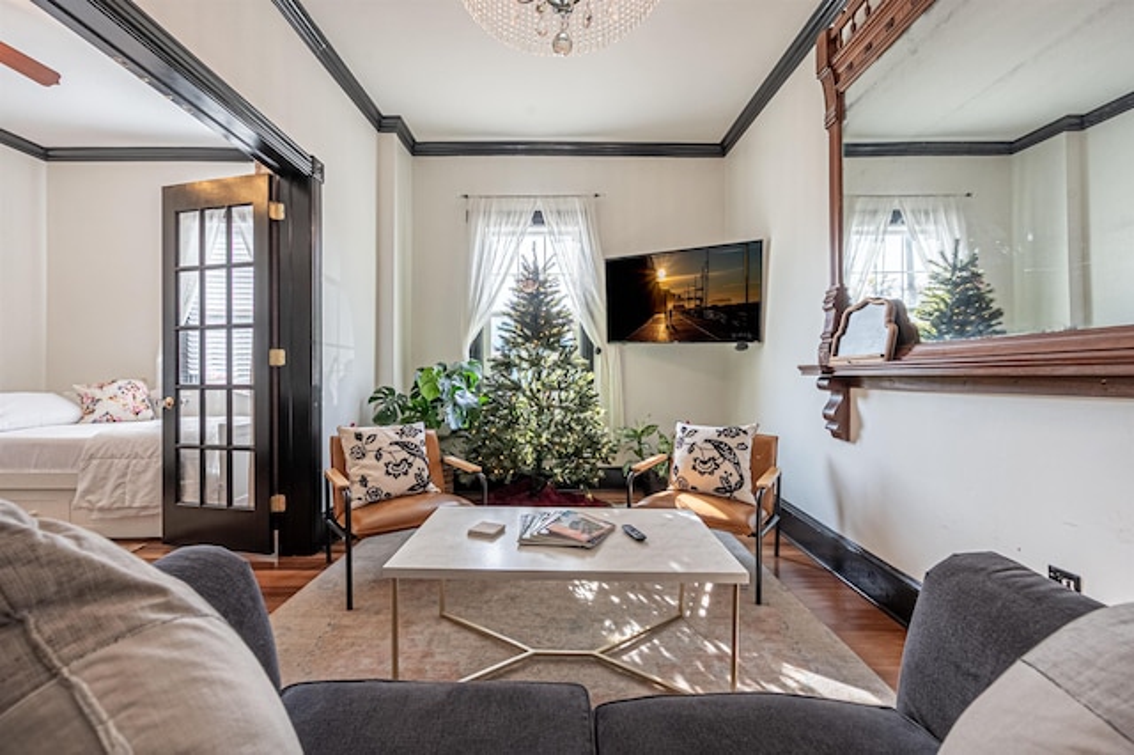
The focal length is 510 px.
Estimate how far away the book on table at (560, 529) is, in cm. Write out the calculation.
Edge pixels: (520, 526), (614, 530)
Physical size: about 38.5 cm
Apparent size = sqrt((614 - 520)^2 + (530 - 526)^2) = 94 px
Depth = focal length * physical size / apparent size = 510 * 38.5 / 94 = 208.9 cm
